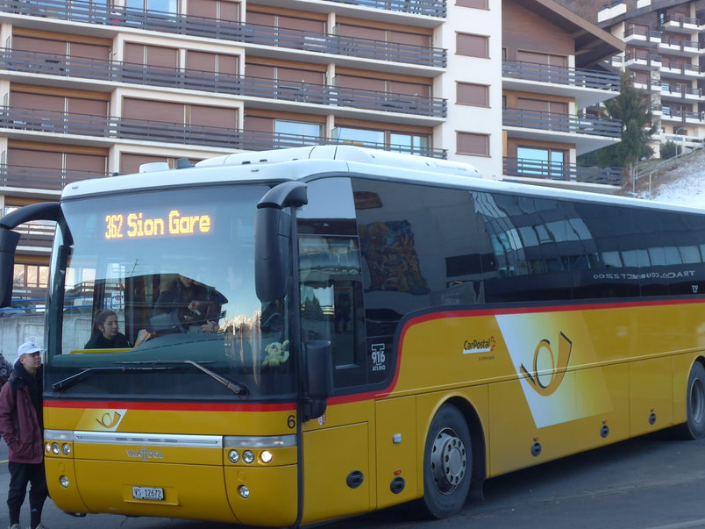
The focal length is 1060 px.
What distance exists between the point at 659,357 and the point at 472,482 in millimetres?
5125

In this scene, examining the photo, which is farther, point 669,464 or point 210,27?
point 210,27

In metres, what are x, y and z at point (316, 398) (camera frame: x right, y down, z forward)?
(-0.27, 1.03, 8.19)

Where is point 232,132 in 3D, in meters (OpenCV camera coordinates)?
(-5.05, -5.59, 44.98)

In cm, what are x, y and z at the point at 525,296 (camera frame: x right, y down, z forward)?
(187, 35, 1151)

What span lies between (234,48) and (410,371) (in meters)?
37.9

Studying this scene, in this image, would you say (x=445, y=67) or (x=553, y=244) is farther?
(x=445, y=67)

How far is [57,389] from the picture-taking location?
901 centimetres

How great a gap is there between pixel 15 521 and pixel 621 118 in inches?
2507

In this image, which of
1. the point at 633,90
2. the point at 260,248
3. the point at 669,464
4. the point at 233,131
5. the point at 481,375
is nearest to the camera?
the point at 260,248

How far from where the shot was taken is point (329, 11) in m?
48.0

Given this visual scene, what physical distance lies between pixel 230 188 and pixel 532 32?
155 feet

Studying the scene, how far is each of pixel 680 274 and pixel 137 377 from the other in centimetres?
944

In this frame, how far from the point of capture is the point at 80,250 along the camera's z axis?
29.9ft

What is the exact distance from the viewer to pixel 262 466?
8.08 metres

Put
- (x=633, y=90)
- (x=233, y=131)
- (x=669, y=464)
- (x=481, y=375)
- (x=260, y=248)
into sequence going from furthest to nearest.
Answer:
(x=633, y=90) > (x=233, y=131) > (x=669, y=464) > (x=481, y=375) > (x=260, y=248)

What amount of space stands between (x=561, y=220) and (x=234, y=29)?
3517cm

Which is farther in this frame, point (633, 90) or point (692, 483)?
point (633, 90)

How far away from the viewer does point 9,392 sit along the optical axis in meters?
9.45

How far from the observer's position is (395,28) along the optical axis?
49854 mm

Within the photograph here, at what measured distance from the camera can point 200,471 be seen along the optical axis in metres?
8.29

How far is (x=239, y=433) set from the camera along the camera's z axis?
320 inches

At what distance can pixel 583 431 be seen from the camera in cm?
1249
